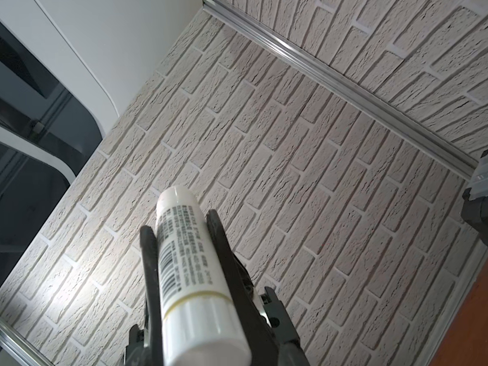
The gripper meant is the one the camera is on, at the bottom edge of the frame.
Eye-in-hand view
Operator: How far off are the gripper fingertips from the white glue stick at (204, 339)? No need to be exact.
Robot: That's about 2 cm.
